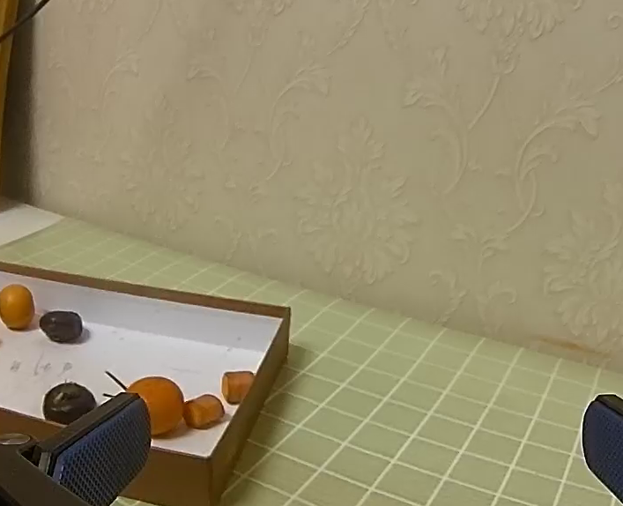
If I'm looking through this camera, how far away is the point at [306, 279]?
722 mm

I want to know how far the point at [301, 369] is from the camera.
547 mm

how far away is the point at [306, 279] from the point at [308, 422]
264 mm

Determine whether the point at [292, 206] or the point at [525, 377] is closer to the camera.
the point at [525, 377]

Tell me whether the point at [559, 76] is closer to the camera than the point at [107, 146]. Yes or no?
yes

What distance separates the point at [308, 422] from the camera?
476 mm

